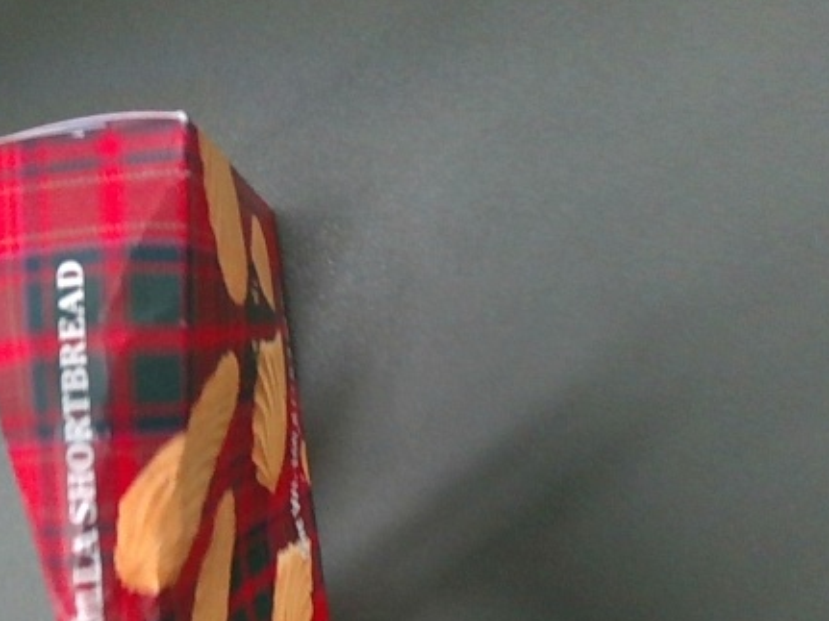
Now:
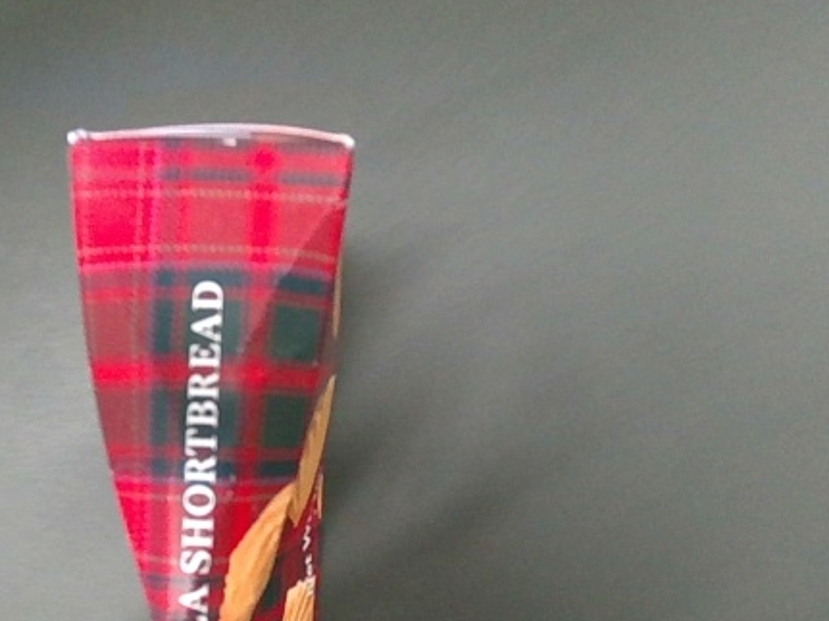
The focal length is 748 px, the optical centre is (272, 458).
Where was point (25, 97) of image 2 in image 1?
[55, 65]
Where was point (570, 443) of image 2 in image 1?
[668, 328]
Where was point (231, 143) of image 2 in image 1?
moved
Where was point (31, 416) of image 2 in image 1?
hidden
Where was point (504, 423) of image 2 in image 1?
[592, 318]
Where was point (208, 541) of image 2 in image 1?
moved
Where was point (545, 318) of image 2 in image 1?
[622, 198]
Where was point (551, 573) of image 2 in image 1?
[665, 472]
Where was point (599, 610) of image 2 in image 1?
[724, 505]
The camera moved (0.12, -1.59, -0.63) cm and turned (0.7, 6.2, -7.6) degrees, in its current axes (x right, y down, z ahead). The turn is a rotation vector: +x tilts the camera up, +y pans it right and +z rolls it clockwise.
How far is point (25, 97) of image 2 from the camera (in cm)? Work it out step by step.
In image 1: (55, 65)
Lens distortion: small
Without the rotation = (55, 65) rotated by (-0.7, -6.2, 7.6) degrees = (22, 32)
Parallax in y = 32 - 97 = -65 px
Pixels from centre = 32 - 458 = -426 px
Depth = (focal length * move down - pixels from centre * move ahead) / parallax = (748 * (-1.59) - (-426) * (-0.63)) / (-65) = (-1189.32 - 268.38) / (-65) = -1457.7 / (-65) = 22.4 cm
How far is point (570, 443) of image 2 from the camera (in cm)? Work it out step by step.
In image 1: (668, 328)
Lens distortion: small
Without the rotation = (668, 328) rotated by (-0.7, -6.2, 7.6) degrees = (581, 389)
Parallax in y = 389 - 443 = -54 px
Pixels from centre = 389 - 458 = -69 px
Depth = (focal length * move down - pixels from centre * move ahead) / parallax = (748 * (-1.59) - (-69) * (-0.63)) / (-54) = (-1189.32 - 43.47) / (-54) = -1232.79 / (-54) = 22.8 cm
